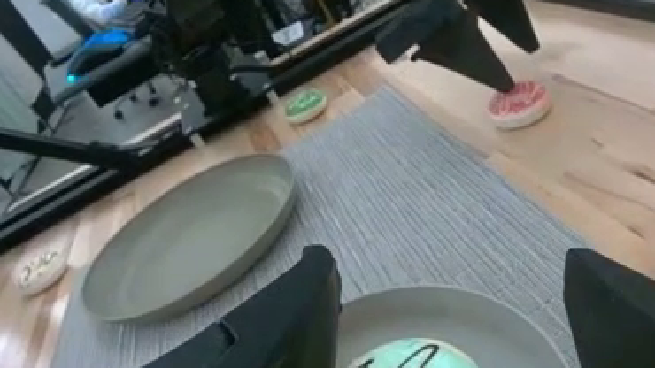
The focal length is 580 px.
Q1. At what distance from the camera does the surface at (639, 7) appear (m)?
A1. around 0.467 m

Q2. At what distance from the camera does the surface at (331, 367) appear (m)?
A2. around 0.099 m

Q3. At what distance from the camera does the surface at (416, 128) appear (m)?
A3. around 0.502 m

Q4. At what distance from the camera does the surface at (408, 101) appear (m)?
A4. around 0.556 m

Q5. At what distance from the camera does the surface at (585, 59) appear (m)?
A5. around 0.463 m

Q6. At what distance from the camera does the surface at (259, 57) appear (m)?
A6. around 0.852 m

